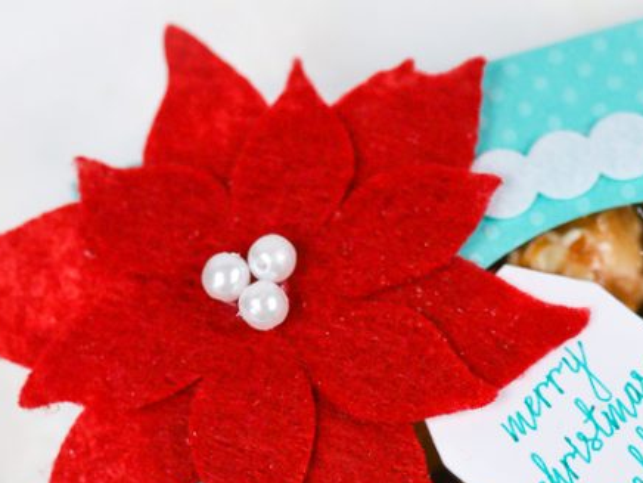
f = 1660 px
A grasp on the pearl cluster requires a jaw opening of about 16mm.
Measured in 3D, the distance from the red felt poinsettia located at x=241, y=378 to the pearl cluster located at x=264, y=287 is 16mm.
